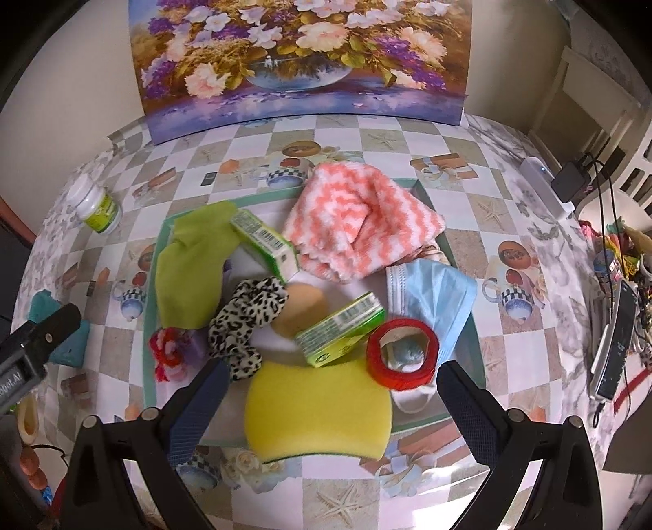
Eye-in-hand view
Looking at the point at column 300, row 500 and the point at column 219, row 168, what sits nearer the lens is the point at column 300, row 500.
In the comparison between the point at column 210, row 162 and the point at column 362, row 270, the closer to the camera is the point at column 362, row 270.
The depth at the point at column 375, row 144 is 305 mm.
Of the point at column 164, row 175 and the point at column 422, row 245, the one in front from the camera's view is the point at column 422, row 245.
